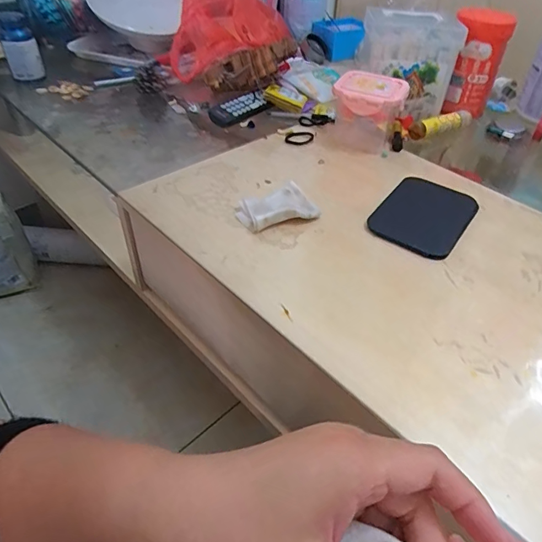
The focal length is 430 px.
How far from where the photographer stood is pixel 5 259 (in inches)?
40.92

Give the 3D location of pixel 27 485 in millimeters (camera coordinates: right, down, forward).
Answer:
(-117, 104, 224)

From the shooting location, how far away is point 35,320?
109.5cm

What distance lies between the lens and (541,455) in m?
0.340

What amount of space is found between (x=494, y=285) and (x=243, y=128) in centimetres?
49.5

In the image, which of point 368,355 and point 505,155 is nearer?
point 368,355

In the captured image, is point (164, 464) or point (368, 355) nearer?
point (164, 464)

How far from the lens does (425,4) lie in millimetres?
904

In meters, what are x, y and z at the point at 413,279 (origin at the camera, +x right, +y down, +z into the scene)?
(0.166, 0.009, 0.489)

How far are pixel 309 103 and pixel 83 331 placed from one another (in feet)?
2.471

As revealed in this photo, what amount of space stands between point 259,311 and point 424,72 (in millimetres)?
562

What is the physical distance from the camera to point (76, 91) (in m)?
0.829

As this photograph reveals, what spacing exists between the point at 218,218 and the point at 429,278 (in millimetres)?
274

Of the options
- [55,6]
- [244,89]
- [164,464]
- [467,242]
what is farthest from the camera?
[55,6]

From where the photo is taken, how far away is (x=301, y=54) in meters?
1.004

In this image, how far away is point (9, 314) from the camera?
43.11 inches

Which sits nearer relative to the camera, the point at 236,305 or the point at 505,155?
the point at 236,305

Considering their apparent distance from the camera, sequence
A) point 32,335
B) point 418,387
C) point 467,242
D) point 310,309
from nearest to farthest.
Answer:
point 418,387, point 310,309, point 467,242, point 32,335

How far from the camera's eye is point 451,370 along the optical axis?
395 millimetres

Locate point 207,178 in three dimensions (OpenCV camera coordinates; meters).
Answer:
(-0.093, -0.137, 0.634)

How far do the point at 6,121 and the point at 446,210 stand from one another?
3.292 feet

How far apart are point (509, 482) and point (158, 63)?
0.930m

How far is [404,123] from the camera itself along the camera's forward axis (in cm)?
78.5
